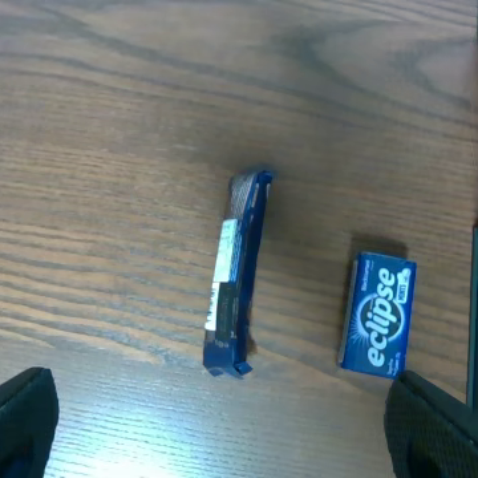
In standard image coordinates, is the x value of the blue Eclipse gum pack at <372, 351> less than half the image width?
No

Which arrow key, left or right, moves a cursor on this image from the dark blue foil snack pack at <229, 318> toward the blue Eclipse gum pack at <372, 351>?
Right

